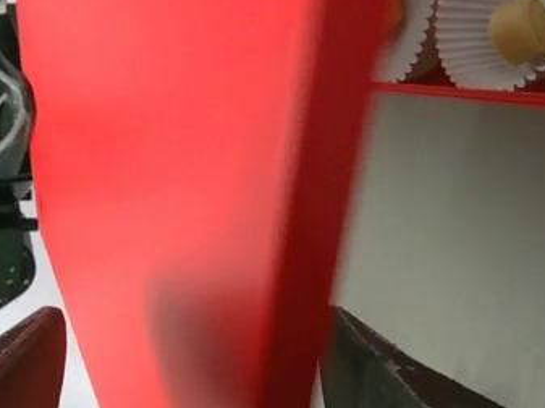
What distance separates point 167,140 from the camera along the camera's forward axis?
123 millimetres

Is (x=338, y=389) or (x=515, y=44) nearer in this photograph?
(x=338, y=389)

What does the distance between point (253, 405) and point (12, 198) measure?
381mm

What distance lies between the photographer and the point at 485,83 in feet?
0.860

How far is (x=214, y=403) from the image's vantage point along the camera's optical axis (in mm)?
110

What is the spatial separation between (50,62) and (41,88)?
0.102 feet

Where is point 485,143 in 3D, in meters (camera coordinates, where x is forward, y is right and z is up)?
(0.297, 0.095, 0.027)

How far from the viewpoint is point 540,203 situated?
0.884 feet

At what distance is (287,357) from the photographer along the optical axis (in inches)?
3.58

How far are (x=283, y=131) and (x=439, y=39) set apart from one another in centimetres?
22.3

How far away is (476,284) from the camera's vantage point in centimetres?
29.8

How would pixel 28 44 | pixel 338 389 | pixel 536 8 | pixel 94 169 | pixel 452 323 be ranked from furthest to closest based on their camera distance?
pixel 452 323 → pixel 28 44 → pixel 536 8 → pixel 94 169 → pixel 338 389

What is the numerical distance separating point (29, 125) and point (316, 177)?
9.36 inches

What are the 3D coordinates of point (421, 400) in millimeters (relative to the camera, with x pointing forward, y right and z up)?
(92, 21, -28)

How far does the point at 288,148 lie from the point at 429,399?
0.139 ft

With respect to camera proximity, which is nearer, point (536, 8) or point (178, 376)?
point (178, 376)

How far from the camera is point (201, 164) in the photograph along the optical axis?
10.8 cm

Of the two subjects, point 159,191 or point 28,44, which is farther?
point 28,44

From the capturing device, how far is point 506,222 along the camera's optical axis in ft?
0.932

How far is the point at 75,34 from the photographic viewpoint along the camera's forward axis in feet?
0.623

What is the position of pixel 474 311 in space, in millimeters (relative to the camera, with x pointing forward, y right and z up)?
(298, 92, -50)

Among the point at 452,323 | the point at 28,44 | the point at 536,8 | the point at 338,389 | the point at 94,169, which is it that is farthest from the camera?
the point at 452,323

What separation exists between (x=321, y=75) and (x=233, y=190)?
2.6cm
